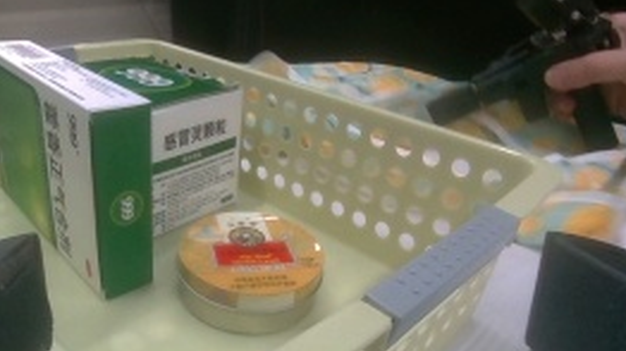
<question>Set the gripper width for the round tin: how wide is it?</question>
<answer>Maybe 6.4 centimeters.</answer>
